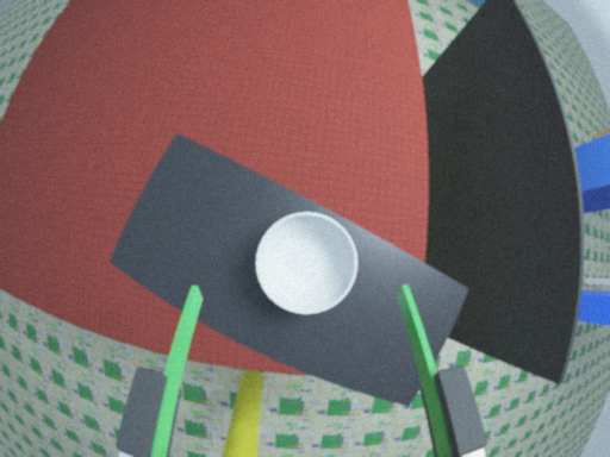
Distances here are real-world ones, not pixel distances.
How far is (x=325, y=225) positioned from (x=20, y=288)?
711mm

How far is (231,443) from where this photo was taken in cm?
48.7

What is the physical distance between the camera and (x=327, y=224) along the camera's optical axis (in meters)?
0.399

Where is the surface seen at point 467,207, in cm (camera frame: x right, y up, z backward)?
(50.3, 6.4, -70.9)

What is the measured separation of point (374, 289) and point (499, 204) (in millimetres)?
452

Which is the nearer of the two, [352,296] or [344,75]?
[352,296]

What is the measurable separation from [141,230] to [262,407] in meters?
0.958

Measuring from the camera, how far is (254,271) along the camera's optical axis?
0.414 metres

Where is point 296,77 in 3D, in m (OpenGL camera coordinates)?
(-0.017, 0.293, -0.456)

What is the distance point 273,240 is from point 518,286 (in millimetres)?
565

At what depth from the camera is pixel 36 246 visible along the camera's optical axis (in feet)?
1.188

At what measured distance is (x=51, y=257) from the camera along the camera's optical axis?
1.204 ft

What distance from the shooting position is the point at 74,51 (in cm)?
40.8

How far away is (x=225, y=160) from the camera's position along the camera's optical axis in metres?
0.426

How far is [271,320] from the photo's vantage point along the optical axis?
40.9 cm

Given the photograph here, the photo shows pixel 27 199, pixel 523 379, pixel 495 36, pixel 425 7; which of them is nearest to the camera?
pixel 27 199

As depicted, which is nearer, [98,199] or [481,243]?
[98,199]
